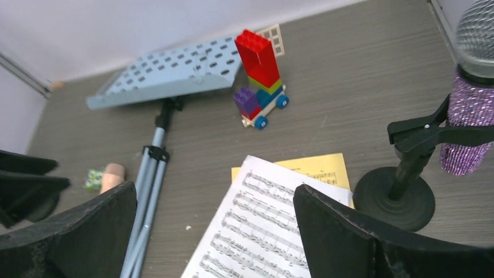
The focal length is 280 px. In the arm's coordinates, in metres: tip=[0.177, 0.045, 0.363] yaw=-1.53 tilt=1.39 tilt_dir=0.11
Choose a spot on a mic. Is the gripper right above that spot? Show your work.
Mic: pixel (470, 113)
Spot straight below the gripper: (294, 268)
Offset right in the picture ≈ 0.178 m
Offset up in the picture ≈ 0.080 m
Picture right, in the arm's axes = (cos(yaw), sin(yaw)) = (cos(-1.53), sin(-1.53)) = (0.041, -0.999)
Picture up, in the arm's axes = (-sin(yaw), cos(yaw)) = (0.999, 0.041)
Move = offset right × picture right + offset up × picture up = 0.178 × (0.041, -0.999) + 0.080 × (0.999, 0.041) = (0.087, -0.175) m
Goal = tip + move = (0.177, 0.045) + (0.087, -0.175) = (0.264, -0.130) m
Distance to move = √(0.087² + (-0.175)²) = 0.195 m
Lined up (within 0.02 m)? 0.195 ≥ 0.02, so no
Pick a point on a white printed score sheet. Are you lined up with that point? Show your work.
White printed score sheet: pixel (246, 271)
Spot straight below the gripper: (294, 268)
Offset right in the picture ≈ -0.080 m
Offset up in the picture ≈ -0.001 m
Picture right, in the arm's axes = (cos(yaw), sin(yaw)) = (cos(-1.53), sin(-1.53)) = (0.041, -0.999)
Picture up, in the arm's axes = (-sin(yaw), cos(yaw)) = (0.999, 0.041)
Move = offset right × picture right + offset up × picture up = -0.080 × (0.041, -0.999) + (-0.001) × (0.999, 0.041) = (-0.004, 0.080) m
Goal = tip + move = (0.177, 0.045) + (-0.004, 0.080) = (0.173, 0.125) m
Distance to move = √((-0.004)² + 0.080²) = 0.080 m
Lined up (within 0.02 m)? 0.080 ≥ 0.02, so no
